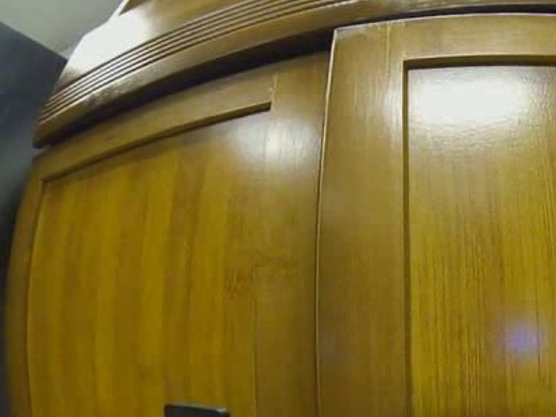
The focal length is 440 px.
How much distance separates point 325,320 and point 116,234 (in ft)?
0.508

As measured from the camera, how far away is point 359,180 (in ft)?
0.572

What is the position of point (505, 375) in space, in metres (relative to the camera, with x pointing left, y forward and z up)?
(-0.077, 0.121, -0.064)

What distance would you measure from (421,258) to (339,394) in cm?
6.7

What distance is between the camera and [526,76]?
0.512 ft

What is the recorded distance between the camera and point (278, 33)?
9.32 inches

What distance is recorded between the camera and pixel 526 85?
15.5 centimetres

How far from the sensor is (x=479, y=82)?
0.166 metres

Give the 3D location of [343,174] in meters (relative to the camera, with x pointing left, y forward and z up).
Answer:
(-0.027, 0.179, 0.016)

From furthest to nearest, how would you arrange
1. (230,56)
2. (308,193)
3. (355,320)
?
(230,56) → (308,193) → (355,320)

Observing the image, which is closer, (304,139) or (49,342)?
(304,139)

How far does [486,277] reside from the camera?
5.40 inches

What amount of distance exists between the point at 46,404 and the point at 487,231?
0.308 metres

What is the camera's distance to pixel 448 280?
0.143 m

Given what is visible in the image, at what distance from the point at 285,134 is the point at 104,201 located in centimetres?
13.4

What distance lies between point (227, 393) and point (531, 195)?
16.4cm

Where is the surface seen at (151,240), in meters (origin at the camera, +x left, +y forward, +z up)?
(0.072, 0.236, -0.017)

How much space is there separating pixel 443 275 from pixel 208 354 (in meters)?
0.118

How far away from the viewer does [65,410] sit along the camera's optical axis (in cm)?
23.9

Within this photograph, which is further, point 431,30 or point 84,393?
point 84,393

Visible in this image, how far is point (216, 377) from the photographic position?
188mm

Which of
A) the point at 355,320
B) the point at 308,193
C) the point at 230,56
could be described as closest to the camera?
the point at 355,320
